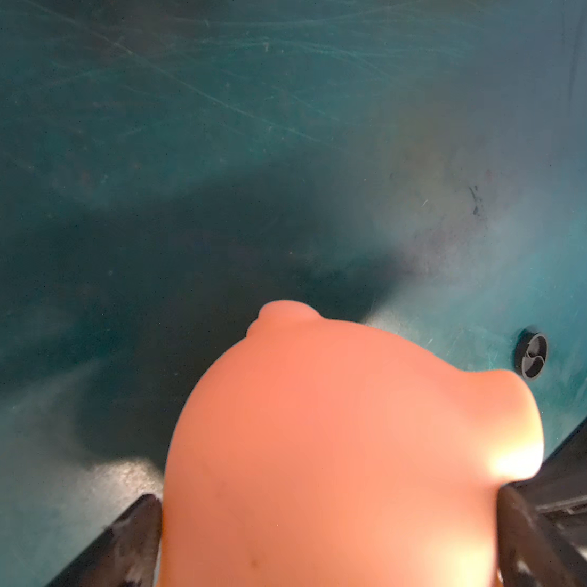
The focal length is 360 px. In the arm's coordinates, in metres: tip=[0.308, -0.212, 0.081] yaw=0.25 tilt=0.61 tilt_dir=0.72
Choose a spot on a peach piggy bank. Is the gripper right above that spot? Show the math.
Peach piggy bank: pixel (346, 452)
Going straight down, the gripper lands at: (326, 485)
Offset right in the picture ≈ -0.001 m
Offset up in the picture ≈ 0.017 m
Picture right, in the arm's axes = (cos(yaw), sin(yaw)) = (cos(0.25), sin(0.25)) = (0.969, 0.247)
Picture up, in the arm's axes = (-sin(yaw), cos(yaw)) = (-0.247, 0.969)
Move = offset right · picture right + offset up · picture up = -0.001 · (0.969, 0.247) + 0.017 · (-0.247, 0.969) = (-0.005, 0.016) m
Goal = tip + move = (0.308, -0.212) + (-0.005, 0.016) = (0.303, -0.196) m
Length of the move = √((-0.005)² + 0.016²) = 0.017 m
Lined up (within 0.02 m)? 0.017 < 0.02, so yes
